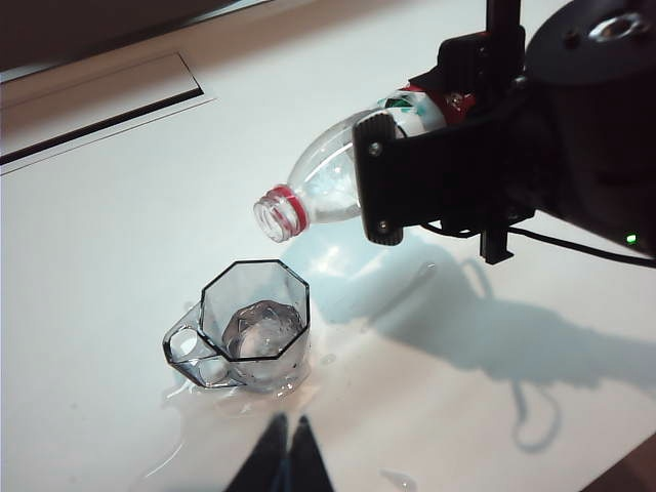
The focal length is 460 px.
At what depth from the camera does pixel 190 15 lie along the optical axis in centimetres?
65.0

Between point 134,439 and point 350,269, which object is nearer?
point 134,439

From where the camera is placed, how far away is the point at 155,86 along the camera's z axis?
0.596 metres

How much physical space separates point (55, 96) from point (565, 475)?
68.1cm

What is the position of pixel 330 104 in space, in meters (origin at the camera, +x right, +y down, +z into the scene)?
(-0.008, -0.180, 0.586)

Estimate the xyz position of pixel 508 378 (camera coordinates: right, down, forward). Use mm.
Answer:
(150, 115, 408)

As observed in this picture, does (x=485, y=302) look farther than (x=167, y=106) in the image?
No

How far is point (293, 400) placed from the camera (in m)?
0.396

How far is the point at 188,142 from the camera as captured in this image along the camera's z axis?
1.794ft

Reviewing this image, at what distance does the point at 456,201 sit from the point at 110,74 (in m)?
0.538

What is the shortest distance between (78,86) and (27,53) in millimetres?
69

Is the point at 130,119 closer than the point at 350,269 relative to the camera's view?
No

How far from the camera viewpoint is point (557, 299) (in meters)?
0.449

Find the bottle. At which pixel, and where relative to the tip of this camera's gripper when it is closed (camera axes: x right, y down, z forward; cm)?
(319,185), offset (-0.1, -7.5, 17.9)

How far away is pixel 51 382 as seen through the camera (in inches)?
15.78

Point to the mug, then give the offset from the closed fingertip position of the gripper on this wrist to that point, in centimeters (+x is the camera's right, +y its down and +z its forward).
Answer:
[251, 332], offset (-6.6, 3.8, 31.6)

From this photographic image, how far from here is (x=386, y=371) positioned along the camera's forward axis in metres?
0.410

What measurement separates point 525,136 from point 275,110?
0.404m

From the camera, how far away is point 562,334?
431 millimetres
